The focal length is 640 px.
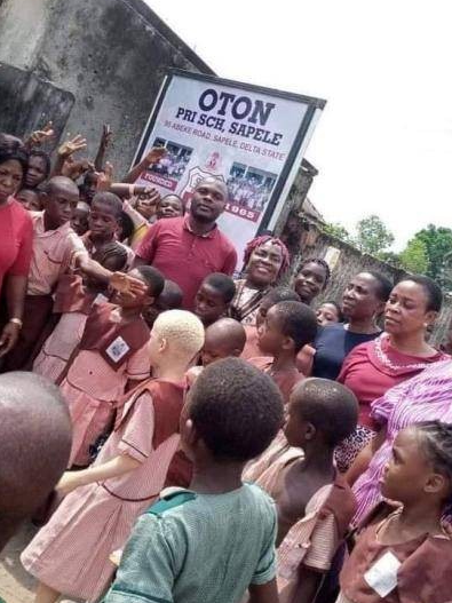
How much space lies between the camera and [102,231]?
14.4ft

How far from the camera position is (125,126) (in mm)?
7919

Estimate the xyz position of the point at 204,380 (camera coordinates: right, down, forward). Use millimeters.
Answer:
(-57, 206, 1671)

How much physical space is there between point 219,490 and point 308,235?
8.19 meters

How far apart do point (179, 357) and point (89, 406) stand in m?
0.98

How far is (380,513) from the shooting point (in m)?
2.24

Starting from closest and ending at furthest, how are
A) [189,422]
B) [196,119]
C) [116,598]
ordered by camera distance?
[116,598] → [189,422] → [196,119]

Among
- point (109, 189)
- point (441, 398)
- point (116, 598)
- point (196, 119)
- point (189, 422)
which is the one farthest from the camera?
point (196, 119)

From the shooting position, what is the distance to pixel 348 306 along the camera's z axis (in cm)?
382

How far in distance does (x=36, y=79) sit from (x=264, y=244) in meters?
3.05

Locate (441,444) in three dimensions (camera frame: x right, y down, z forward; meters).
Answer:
(0.69, 0.46, 2.08)

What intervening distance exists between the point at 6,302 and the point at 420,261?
45608 millimetres

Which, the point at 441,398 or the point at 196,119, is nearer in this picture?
the point at 441,398

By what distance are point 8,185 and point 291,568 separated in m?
2.22

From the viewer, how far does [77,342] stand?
3819mm

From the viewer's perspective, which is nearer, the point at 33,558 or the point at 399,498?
the point at 399,498

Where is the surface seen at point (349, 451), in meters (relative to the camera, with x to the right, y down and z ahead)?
(0.59, 0.71, 3.06)

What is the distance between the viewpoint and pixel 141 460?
7.76ft

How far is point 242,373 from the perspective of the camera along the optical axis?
1.67 m

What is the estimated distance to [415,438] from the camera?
2106 millimetres

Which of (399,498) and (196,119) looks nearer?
(399,498)

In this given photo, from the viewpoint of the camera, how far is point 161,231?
179 inches

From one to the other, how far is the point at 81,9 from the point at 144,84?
3.66 feet
